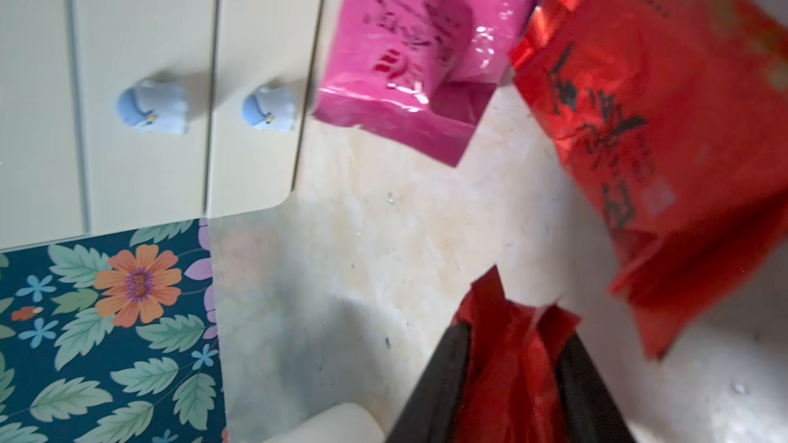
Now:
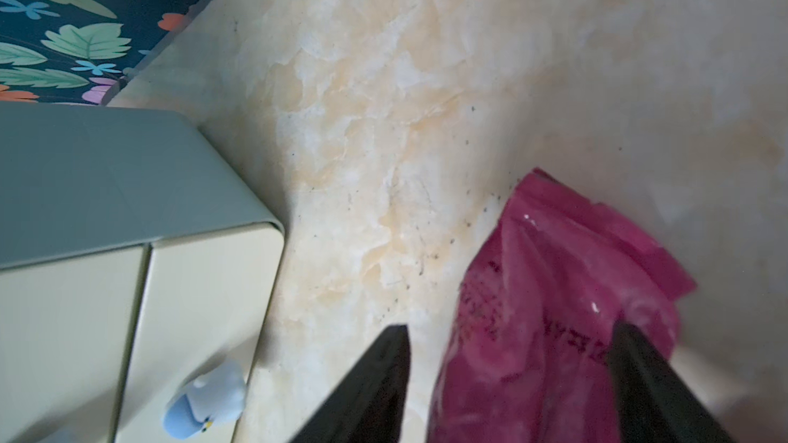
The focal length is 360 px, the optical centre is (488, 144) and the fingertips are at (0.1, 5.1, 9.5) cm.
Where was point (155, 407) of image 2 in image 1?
[236, 99]
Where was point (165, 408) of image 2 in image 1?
[242, 100]
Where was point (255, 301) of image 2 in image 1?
[302, 48]
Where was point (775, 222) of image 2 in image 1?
out of view
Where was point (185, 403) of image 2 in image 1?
[254, 99]
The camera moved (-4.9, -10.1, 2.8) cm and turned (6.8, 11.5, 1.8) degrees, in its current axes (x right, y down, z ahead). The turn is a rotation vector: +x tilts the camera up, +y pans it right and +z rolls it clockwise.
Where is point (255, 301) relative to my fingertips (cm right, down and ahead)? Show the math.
Same point in image 1: (302, 48)
Lens distortion: small, but non-square pixels can throw off triangulation
Depth ≈ 17.8 cm
Right of the camera ≈ -11.6 cm
Down from the camera ≈ 7.3 cm
Offset = (right, down, depth) − fingertips = (-11.6, 7.3, 17.8) − (0.1, 5.1, 9.5) = (-11.7, 2.2, 8.3) cm
Between the fingers? no
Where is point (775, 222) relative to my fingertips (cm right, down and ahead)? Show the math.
Same point in image 1: out of view, so can't triangulate
Depth ≈ 8.7 cm
Right of the camera = (x − centre x) × depth / focal length = (775 − 488) × 8.7 / 360 = 6.9 cm
Down from the camera = (y − centre y) × depth / focal length = (222 − 144) × 8.7 / 360 = 1.9 cm
Offset = (right, down, depth) − fingertips = (6.9, 1.9, 8.7) − (0.1, 5.1, 9.5) = (6.8, -3.2, -0.8) cm
Between the fingers? no
